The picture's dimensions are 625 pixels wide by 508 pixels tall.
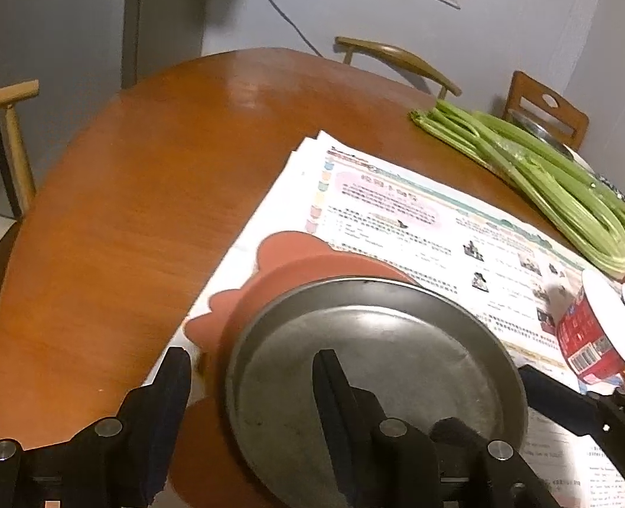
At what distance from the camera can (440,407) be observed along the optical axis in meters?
0.142

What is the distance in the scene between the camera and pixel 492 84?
1280mm

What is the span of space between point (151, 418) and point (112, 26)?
2.764 feet

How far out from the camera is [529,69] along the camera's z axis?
121.1 cm

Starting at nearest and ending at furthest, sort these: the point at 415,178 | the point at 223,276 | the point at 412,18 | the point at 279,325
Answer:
the point at 279,325
the point at 223,276
the point at 415,178
the point at 412,18

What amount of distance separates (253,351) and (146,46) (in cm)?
92.9

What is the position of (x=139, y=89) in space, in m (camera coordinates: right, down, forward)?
(-0.201, -0.202, 0.372)

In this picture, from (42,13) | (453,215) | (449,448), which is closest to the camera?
(449,448)

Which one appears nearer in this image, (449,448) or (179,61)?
(449,448)

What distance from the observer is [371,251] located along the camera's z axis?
0.273 meters

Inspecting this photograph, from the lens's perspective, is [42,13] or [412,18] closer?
[42,13]

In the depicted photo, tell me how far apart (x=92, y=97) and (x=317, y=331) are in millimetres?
879

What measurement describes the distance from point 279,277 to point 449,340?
0.294 feet

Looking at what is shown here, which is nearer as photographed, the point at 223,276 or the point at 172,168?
the point at 223,276

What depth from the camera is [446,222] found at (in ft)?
1.108

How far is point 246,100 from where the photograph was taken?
1.349 ft

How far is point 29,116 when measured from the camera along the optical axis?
2.398ft

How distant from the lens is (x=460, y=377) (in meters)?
0.153

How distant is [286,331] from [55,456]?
0.342 feet

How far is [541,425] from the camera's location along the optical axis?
202 millimetres

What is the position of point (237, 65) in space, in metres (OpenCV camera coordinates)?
(-0.107, -0.294, 0.506)

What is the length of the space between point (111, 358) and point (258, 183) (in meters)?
0.185

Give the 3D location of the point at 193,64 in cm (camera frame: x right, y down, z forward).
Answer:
(-16.8, -28.6, 47.1)
